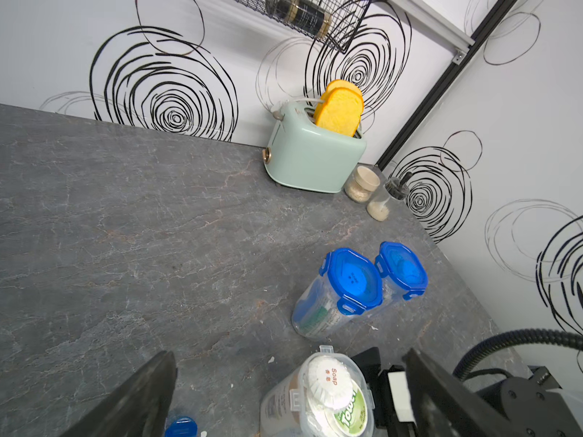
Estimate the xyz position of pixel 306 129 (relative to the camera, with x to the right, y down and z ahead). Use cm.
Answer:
(3.3, -18.0, 52.8)

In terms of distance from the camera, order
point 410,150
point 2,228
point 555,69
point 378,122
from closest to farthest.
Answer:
1. point 2,228
2. point 555,69
3. point 378,122
4. point 410,150

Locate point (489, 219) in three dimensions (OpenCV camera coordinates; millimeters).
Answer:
(565, 2, 706)

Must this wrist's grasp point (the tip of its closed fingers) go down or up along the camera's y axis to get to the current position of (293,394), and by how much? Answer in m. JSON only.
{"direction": "down", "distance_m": 0.099}

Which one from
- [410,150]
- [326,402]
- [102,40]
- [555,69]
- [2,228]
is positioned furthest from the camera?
[410,150]

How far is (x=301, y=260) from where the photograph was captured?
1.657ft

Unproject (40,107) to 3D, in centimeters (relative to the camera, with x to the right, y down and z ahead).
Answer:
(-51.1, -21.2, 49.0)

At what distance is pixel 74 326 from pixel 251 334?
221 mm

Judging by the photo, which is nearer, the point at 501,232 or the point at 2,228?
the point at 2,228

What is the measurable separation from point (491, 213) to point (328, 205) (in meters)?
0.470

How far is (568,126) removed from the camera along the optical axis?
578mm

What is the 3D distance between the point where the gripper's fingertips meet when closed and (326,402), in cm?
16.0

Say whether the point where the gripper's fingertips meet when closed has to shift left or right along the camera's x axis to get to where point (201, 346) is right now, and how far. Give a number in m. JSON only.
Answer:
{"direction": "left", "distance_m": 0.122}

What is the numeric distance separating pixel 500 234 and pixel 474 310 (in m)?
0.214

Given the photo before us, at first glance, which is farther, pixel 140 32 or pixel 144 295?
pixel 140 32

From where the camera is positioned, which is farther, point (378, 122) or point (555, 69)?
point (378, 122)

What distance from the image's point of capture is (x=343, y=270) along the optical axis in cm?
32.8

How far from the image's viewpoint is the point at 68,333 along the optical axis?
0.936 ft

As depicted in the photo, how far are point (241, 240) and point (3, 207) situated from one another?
0.343 metres

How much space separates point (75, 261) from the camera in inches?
13.14

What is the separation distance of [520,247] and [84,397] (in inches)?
36.03

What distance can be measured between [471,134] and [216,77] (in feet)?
2.439

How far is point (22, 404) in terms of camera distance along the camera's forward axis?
237 mm

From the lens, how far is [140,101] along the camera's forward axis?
552 mm

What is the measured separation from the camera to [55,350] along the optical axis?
27.1cm

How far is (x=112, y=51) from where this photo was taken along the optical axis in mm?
477

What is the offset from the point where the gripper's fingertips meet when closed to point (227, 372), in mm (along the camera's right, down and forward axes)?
(-85, 143, 231)
